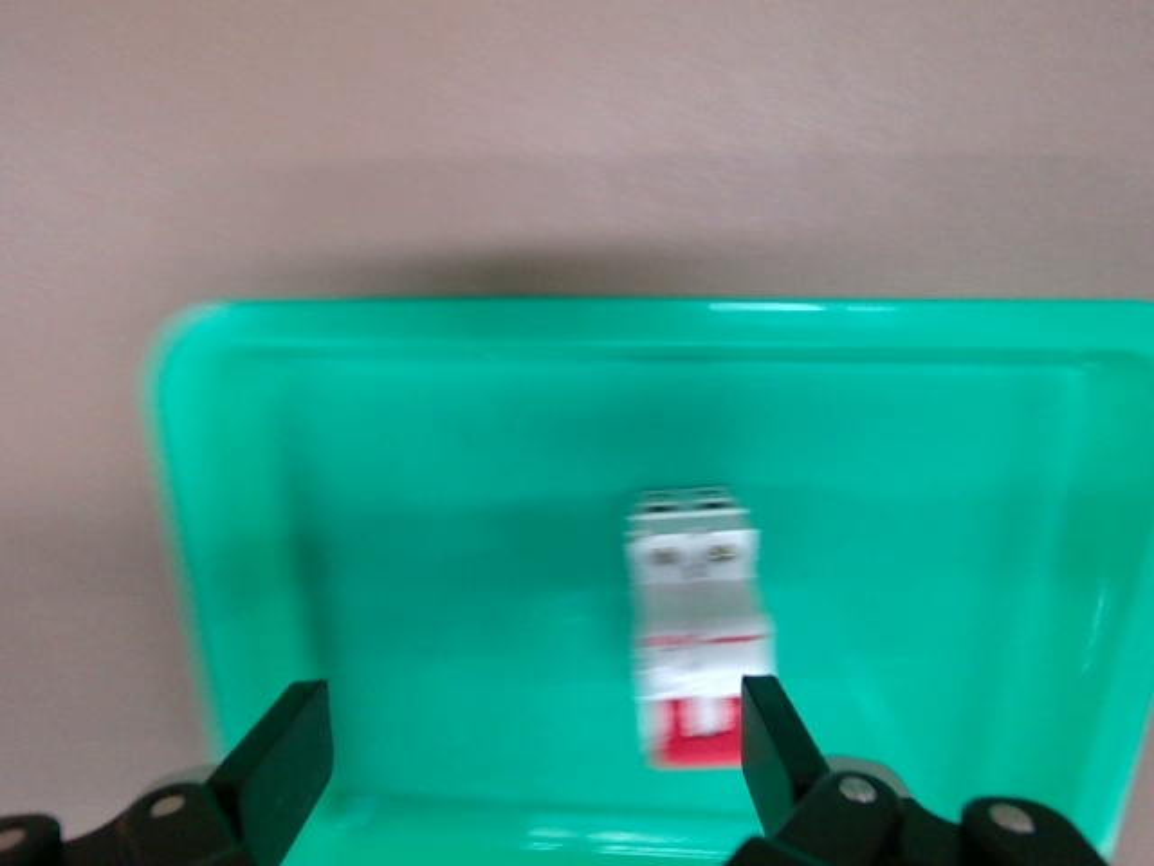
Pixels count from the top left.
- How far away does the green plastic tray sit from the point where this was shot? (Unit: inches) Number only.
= 10
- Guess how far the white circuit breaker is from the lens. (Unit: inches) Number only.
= 8
